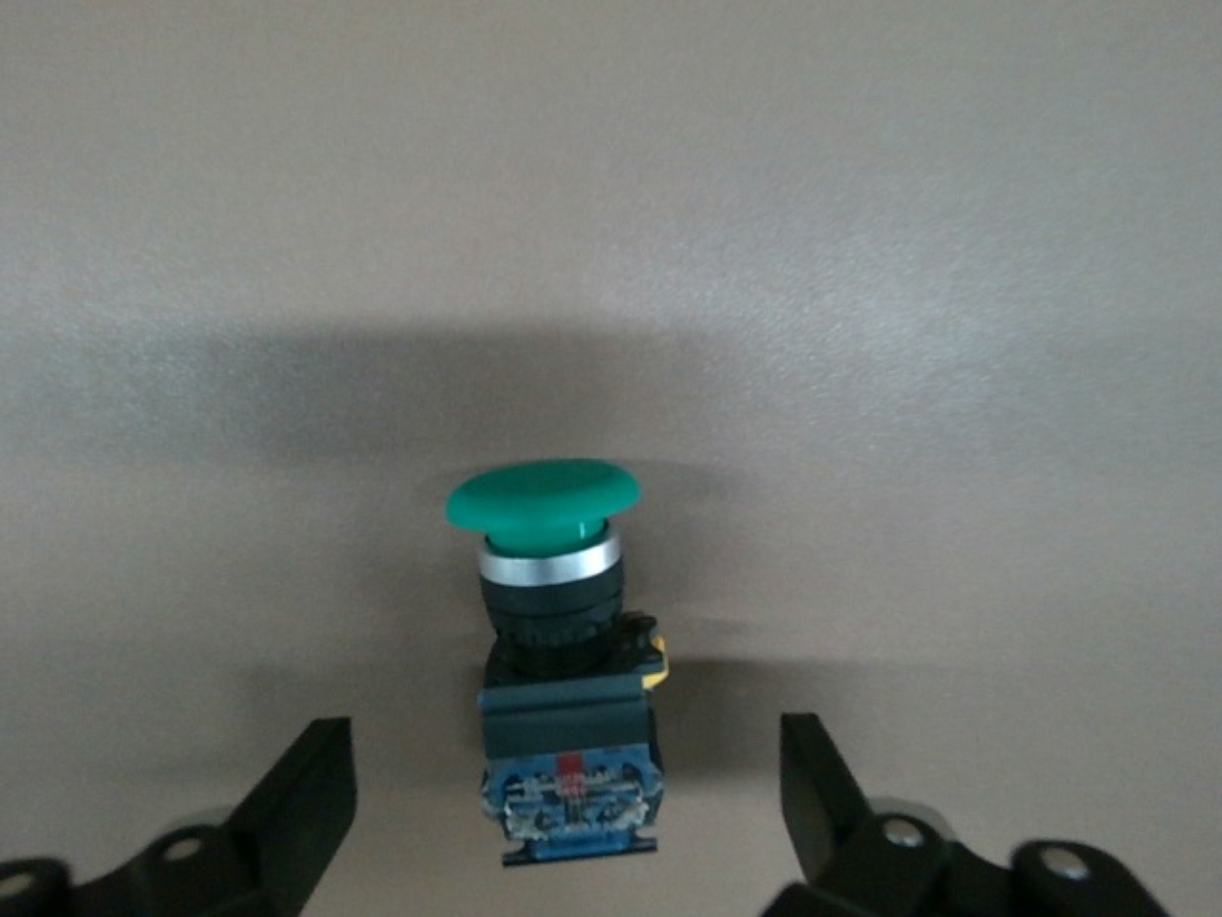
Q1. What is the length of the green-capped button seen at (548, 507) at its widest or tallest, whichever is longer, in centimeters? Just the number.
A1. 3.6

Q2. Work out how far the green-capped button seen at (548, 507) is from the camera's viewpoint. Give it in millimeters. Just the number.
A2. 140

